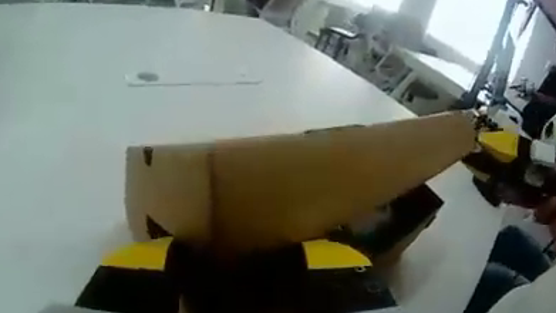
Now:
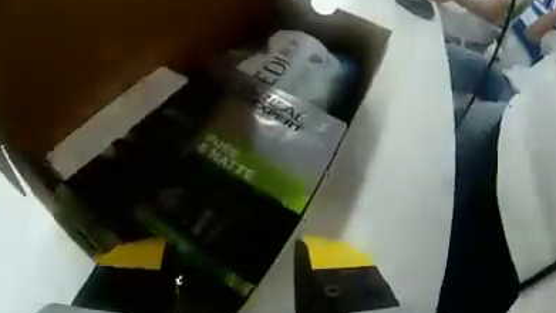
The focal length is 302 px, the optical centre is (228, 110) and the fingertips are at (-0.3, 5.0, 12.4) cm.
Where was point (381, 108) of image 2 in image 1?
[429, 267]
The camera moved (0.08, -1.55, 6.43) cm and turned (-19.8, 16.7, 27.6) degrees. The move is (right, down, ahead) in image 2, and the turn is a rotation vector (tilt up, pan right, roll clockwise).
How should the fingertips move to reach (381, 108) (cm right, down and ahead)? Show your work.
In image 1: (429, 267)
Lens distortion: too large to triangulate
Depth ≈ 31.2 cm
Right of the camera ≈ 17.4 cm
Down from the camera ≈ -0.2 cm
Offset = (right, down, depth) - fingertips = (17.4, -0.2, 31.2) - (-0.3, 5.0, 12.4) = (17.7, -5.2, 18.8) cm
Is that point where the fingertips would close? no
